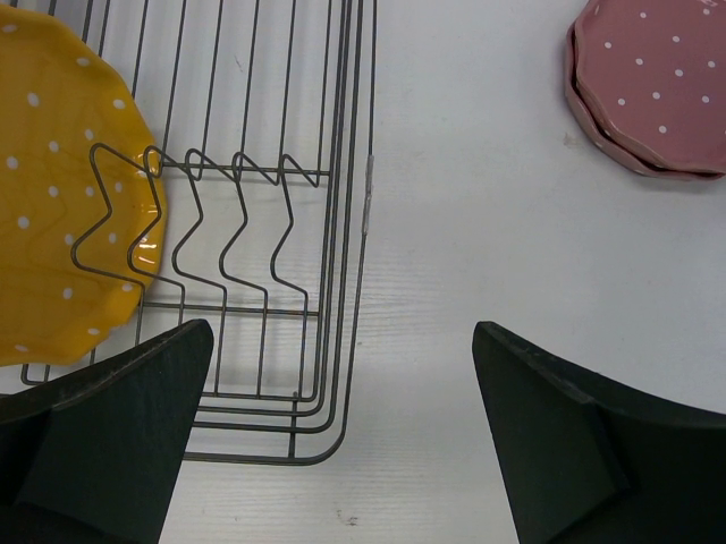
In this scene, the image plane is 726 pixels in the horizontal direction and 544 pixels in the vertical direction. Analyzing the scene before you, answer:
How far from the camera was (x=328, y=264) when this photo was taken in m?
0.352

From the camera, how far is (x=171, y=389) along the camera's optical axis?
12.0cm

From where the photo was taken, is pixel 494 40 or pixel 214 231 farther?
pixel 494 40

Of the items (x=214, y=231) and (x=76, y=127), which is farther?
(x=214, y=231)

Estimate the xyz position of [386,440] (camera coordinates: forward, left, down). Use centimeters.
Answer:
(33.3, -2.1, 12.1)

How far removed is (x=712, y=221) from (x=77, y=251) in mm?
487

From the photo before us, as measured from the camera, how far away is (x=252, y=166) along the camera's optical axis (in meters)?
0.348

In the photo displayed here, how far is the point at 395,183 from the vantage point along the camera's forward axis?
0.365 m

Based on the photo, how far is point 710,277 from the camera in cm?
36.1

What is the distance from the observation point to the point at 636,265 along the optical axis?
1.184ft

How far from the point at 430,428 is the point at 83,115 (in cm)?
32.4

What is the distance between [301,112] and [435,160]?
0.119 meters

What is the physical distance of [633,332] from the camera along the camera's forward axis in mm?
352

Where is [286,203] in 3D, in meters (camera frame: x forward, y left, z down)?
(0.357, 0.058, -0.061)

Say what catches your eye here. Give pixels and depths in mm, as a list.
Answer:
- orange-yellow plate (57, 193): 265 mm

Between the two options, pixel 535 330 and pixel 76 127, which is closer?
pixel 76 127

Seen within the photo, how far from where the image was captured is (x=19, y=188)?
24.3 centimetres
